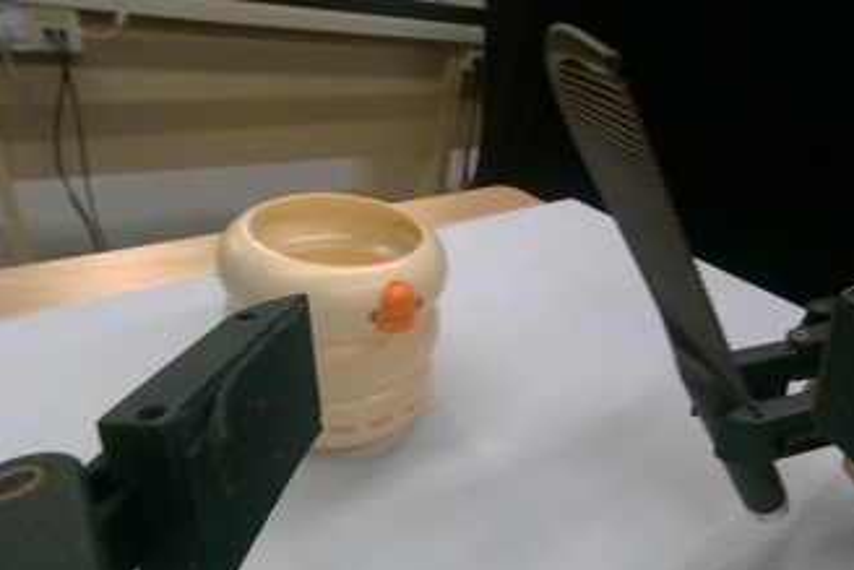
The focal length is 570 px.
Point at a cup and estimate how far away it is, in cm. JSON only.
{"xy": [334, 313], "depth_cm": 22.8}
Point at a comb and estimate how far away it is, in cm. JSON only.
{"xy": [633, 219], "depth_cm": 15.7}
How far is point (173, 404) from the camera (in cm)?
6.3
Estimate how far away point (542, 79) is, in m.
1.435
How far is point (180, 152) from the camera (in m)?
1.391
